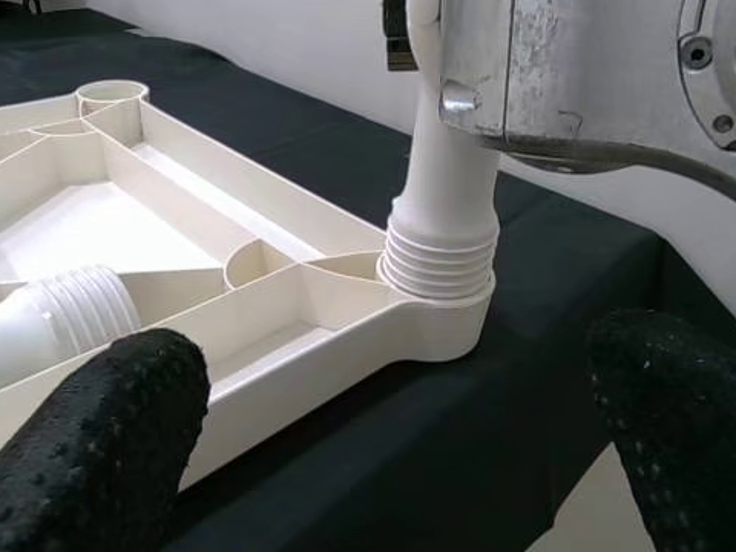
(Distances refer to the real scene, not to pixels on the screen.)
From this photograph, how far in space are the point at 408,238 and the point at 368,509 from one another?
10.9 centimetres

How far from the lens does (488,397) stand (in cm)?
28.1

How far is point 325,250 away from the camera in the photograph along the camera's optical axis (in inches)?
14.24

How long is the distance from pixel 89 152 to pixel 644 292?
37.8 centimetres

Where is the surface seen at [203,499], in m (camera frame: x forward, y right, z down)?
(0.216, -0.057, 0.078)

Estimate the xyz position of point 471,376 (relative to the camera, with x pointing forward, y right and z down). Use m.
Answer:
(0.283, 0.046, 0.045)

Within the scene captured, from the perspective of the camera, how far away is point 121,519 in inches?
2.72

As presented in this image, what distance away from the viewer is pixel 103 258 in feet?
1.163

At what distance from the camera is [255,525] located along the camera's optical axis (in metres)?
0.213

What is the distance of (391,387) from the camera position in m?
0.271

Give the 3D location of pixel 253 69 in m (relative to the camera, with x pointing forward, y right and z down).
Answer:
(0.757, -0.137, -0.246)

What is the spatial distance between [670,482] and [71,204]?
0.412 metres

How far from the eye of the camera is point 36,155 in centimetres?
40.2

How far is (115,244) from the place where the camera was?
1.205 feet

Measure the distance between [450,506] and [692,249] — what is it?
24.5cm

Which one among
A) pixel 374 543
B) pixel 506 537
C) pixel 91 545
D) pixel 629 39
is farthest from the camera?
pixel 506 537

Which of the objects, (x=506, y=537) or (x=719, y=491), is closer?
(x=719, y=491)

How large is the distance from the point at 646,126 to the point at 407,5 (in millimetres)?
96

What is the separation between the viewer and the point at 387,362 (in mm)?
275

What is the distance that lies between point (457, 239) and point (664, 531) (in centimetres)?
18.6

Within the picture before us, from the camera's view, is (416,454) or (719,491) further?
(416,454)

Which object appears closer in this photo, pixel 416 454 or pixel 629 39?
pixel 629 39

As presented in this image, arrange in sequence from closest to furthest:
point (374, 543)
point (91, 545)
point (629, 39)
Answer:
1. point (91, 545)
2. point (629, 39)
3. point (374, 543)
